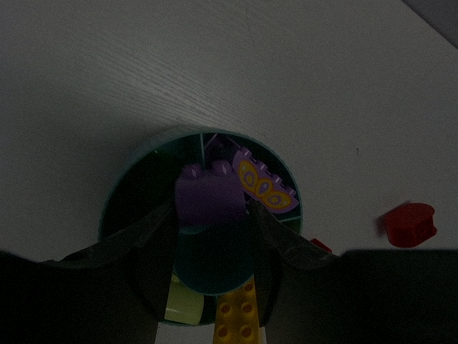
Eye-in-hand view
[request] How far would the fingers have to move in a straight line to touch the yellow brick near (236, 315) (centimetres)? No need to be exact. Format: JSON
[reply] {"value_cm": 10}
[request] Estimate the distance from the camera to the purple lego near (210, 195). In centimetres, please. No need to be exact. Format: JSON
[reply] {"value_cm": 15}
